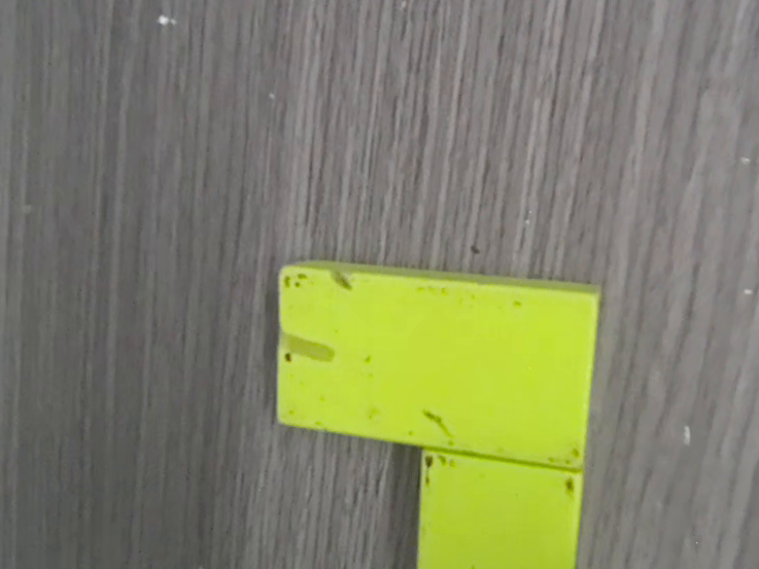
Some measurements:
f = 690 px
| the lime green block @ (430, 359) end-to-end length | 2.3 in |
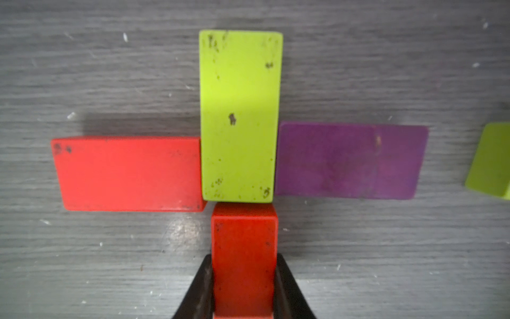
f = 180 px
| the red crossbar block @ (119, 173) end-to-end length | 2.4 in |
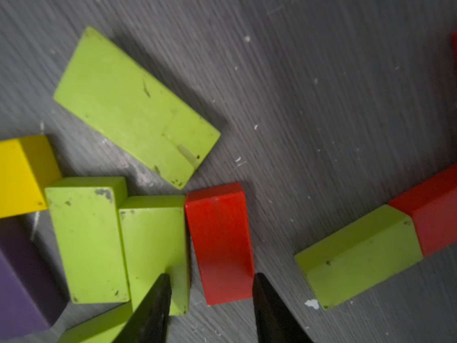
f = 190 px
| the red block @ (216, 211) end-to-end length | 2.3 in |
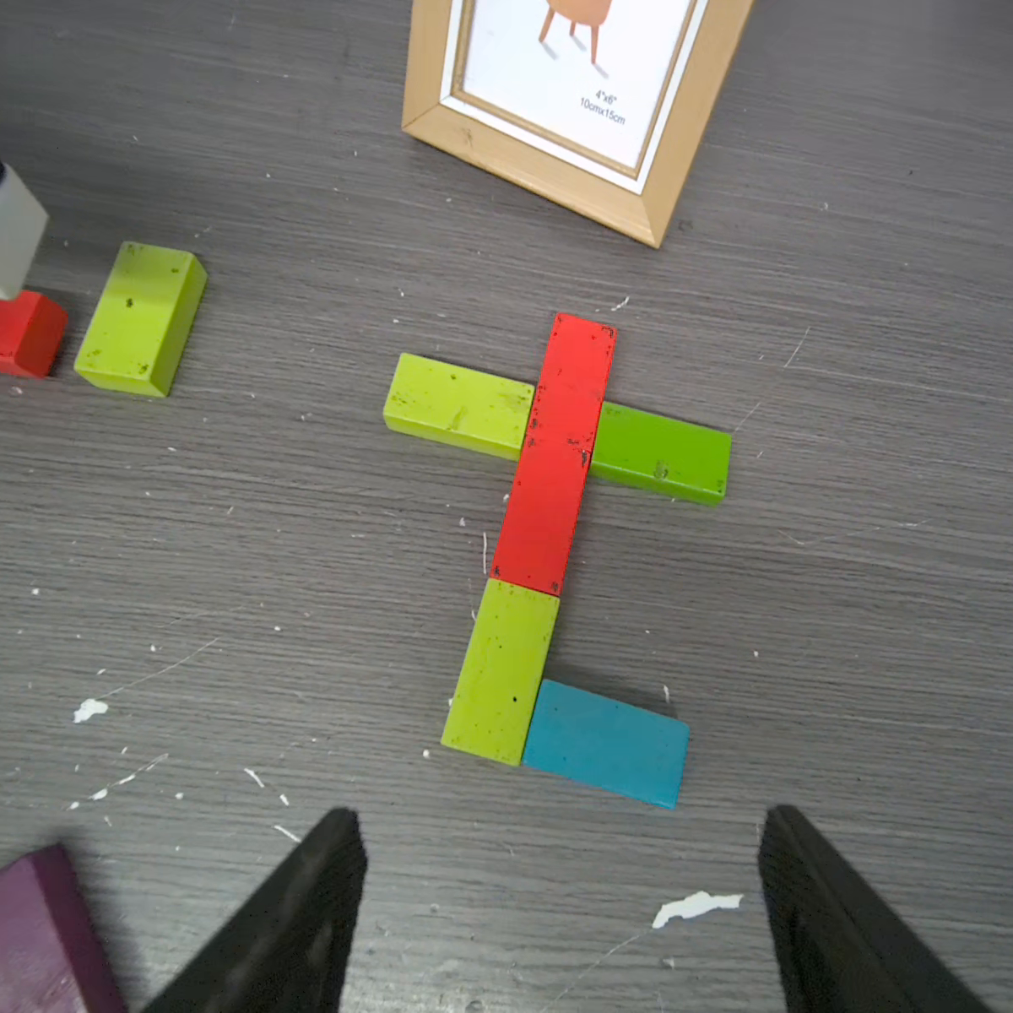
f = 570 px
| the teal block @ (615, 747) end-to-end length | 2.2 in |
